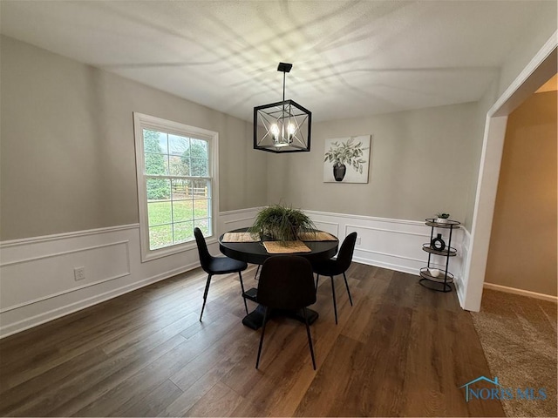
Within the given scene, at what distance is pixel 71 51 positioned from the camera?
76.3 inches

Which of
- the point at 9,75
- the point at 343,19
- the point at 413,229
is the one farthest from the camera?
the point at 413,229

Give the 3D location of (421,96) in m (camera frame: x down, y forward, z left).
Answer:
(-1.38, 2.73, -1.74)

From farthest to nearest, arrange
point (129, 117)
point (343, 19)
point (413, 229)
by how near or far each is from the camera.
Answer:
point (413, 229)
point (129, 117)
point (343, 19)

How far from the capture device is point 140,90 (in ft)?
8.35

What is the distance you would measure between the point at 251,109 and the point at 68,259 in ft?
9.32

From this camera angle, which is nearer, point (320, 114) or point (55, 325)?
point (55, 325)

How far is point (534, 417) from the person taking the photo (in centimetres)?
129

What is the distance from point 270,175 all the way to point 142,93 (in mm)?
2502

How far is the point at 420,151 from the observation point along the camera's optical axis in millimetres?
3186

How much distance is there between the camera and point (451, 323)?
84.5 inches

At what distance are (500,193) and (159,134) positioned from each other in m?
4.33

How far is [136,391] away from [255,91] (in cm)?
298

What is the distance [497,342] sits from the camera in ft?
6.22

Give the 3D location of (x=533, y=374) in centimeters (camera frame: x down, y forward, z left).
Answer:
(118, 158, -180)

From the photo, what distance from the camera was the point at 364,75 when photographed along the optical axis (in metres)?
2.24

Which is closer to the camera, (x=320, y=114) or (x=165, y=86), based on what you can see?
(x=165, y=86)

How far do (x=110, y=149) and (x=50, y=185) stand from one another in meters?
0.61

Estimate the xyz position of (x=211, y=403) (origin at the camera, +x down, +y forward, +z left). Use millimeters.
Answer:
(1165, 1336, 404)

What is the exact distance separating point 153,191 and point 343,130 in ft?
9.86

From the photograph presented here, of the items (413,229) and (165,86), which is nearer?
(165,86)

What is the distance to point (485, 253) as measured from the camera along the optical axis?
2250mm

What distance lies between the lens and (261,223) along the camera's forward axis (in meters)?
2.11
